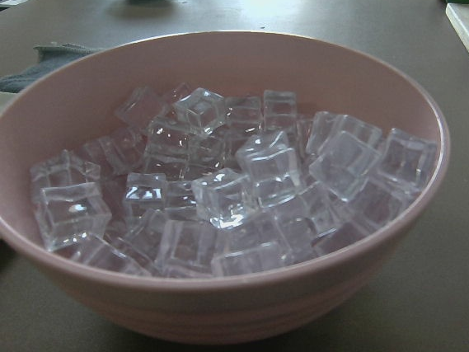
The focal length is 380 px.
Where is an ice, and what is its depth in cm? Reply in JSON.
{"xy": [63, 219], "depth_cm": 16.7}
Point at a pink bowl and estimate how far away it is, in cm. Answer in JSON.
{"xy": [64, 110], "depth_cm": 20.9}
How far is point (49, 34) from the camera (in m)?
0.539
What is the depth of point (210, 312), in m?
0.109
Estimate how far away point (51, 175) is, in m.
0.182
